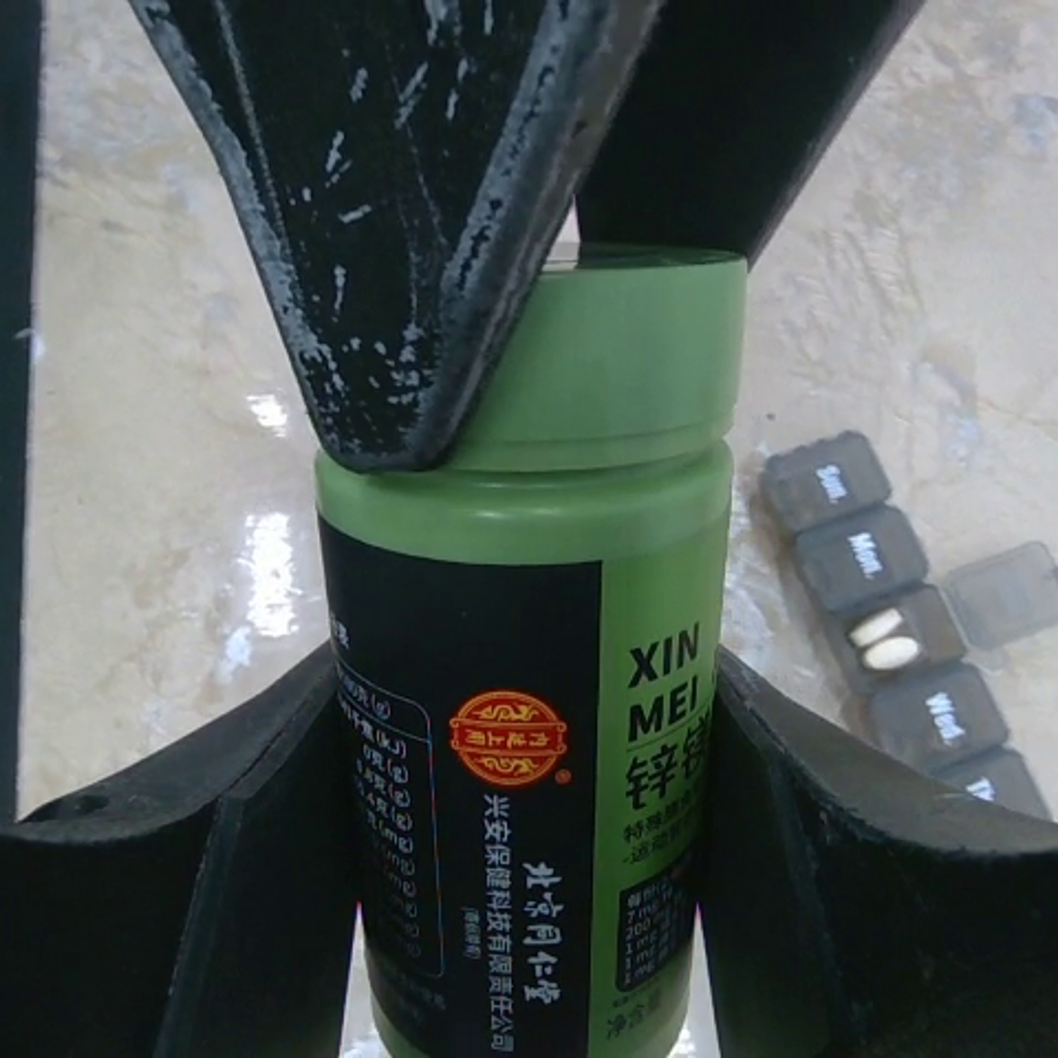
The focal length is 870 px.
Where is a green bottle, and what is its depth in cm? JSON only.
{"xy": [527, 589], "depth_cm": 8.7}
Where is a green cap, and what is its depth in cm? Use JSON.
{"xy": [620, 364], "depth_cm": 8.2}
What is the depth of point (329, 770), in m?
0.107
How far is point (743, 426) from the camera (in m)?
0.323
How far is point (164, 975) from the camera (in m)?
0.062
